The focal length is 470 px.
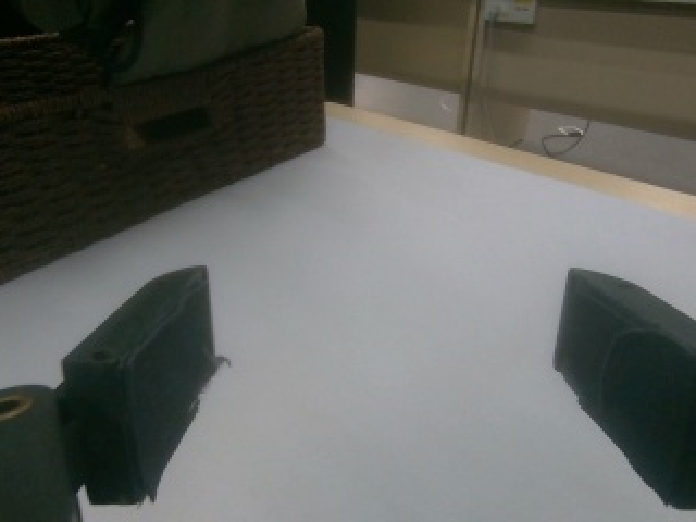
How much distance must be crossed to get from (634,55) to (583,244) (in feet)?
4.41

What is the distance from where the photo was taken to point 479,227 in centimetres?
40.2

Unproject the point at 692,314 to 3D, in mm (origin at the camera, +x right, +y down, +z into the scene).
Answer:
(225, 35, 309)

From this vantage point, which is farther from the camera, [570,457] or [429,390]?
[429,390]

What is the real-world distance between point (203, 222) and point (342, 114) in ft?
1.16

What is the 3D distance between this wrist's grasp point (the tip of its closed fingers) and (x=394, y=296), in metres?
0.22

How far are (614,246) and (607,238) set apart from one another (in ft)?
0.04

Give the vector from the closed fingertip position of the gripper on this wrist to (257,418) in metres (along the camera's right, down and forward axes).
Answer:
(-0.055, 0.077, 0.135)

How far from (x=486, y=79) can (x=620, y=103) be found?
43.0 centimetres

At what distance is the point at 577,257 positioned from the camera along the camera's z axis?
363 mm

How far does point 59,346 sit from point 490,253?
308 millimetres

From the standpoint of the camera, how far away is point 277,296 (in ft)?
1.08

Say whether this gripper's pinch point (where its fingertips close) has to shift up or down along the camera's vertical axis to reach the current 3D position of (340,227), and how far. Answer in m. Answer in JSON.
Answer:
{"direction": "up", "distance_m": 0.035}

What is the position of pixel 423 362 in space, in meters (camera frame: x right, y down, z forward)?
(0.044, 0.059, 0.278)

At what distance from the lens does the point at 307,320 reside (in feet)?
1.01

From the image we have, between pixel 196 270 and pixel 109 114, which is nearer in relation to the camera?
pixel 196 270

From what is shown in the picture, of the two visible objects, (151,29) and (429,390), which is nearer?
(429,390)

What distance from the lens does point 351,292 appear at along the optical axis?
33.2 cm

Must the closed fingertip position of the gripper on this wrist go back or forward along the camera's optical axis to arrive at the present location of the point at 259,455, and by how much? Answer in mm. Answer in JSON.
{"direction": "forward", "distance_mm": 118}

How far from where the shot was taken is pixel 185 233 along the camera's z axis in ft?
1.31

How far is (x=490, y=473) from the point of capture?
221mm

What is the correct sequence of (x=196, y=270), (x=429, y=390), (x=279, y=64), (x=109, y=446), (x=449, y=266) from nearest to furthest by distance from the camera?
(x=109, y=446), (x=196, y=270), (x=429, y=390), (x=449, y=266), (x=279, y=64)

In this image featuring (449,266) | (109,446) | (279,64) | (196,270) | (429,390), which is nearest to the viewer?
(109,446)

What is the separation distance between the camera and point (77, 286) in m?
0.34

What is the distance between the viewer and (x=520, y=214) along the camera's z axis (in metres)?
0.42

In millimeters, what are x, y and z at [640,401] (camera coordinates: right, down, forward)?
(46, 22, 74)

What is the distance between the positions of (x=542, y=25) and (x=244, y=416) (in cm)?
160.1
